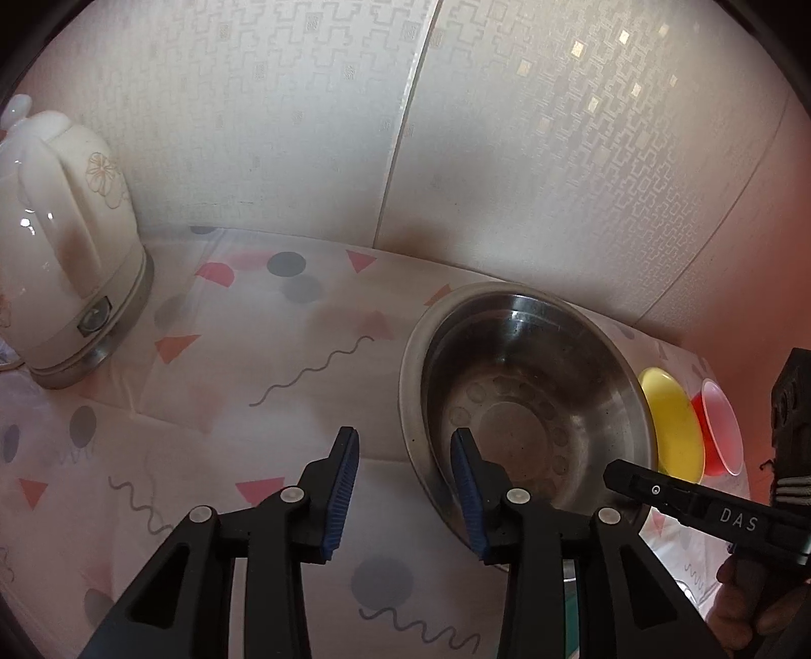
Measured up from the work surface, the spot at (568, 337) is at 4.2 cm.
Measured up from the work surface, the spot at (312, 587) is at 0.0 cm.
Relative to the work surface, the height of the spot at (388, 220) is 2.5 cm.
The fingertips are 4.0 cm off the work surface.
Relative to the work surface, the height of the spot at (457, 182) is 7.4 cm.
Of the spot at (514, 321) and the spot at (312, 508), the spot at (514, 321) is lower.
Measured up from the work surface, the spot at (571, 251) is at 4.4 cm.
